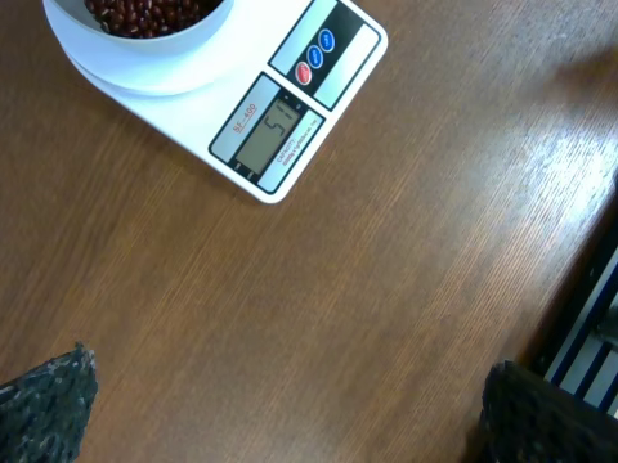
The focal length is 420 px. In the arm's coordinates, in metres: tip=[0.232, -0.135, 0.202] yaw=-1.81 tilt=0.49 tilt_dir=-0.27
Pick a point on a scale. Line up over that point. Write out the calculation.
Scale: pixel (246, 97)
Spot straight below the gripper: (290, 289)
Error right in the image: about -0.032 m
Error up in the image: about 0.133 m
Image right, in the arm's axes = (cos(yaw), sin(yaw)) = (cos(-1.81), sin(-1.81)) = (-0.237, -0.972)
Image up, in the arm's axes = (-sin(yaw), cos(yaw)) = (0.972, -0.237)
Move = error right * image right + error up * image up = -0.032 * (-0.237, -0.972) + 0.133 * (0.972, -0.237) = (0.137, 0.000) m
Target = tip + move = (0.232, -0.135) + (0.137, 0.000) = (0.369, -0.135) m
Distance to move = sqrt(0.137^2 + 0.000^2) = 0.137 m
Already lined up (within 0.02 m)? 0.137 >= 0.02, so no
